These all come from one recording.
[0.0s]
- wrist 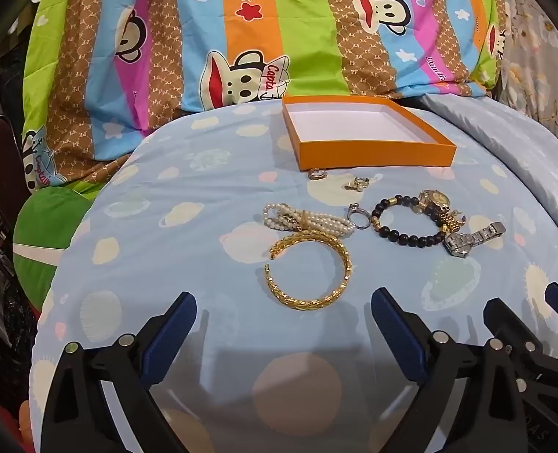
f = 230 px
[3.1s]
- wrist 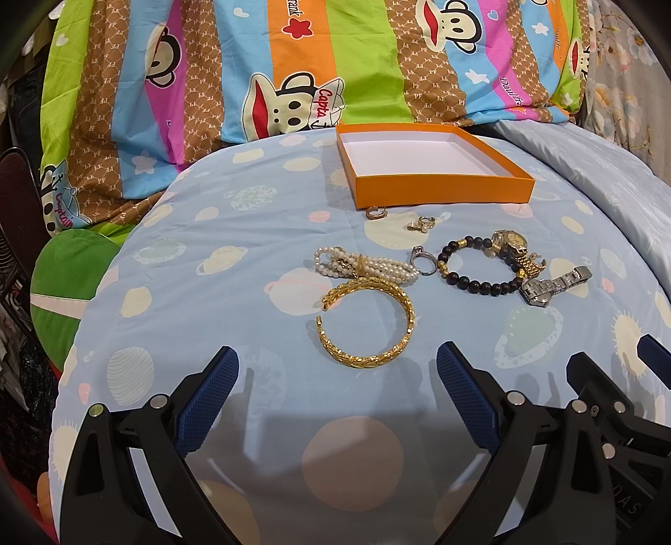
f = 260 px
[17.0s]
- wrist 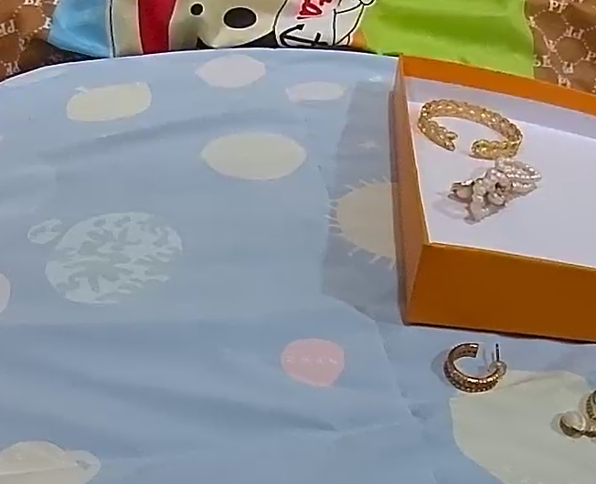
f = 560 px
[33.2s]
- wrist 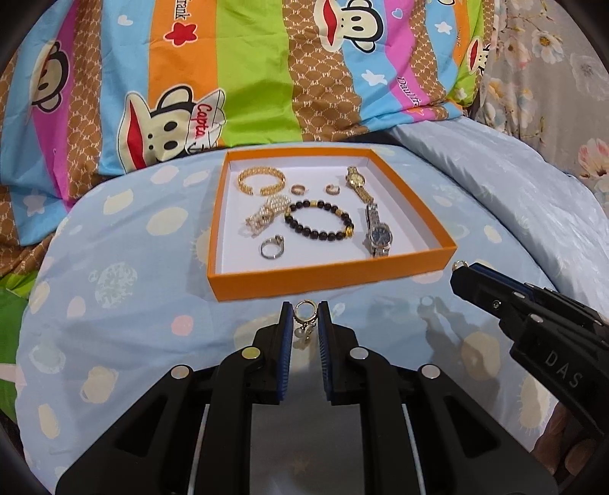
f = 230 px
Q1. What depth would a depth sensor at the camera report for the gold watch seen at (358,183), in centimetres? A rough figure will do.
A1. 28 cm.

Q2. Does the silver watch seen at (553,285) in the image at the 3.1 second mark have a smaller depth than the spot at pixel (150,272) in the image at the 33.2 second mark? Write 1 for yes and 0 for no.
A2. 1

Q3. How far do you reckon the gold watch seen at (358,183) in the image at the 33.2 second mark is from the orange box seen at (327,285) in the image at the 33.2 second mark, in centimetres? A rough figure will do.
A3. 16 cm.

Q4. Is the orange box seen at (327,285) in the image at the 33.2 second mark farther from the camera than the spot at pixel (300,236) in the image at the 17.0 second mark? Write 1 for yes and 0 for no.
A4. 0

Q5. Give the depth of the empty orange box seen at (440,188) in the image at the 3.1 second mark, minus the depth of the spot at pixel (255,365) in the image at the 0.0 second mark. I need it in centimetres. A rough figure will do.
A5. 11 cm.

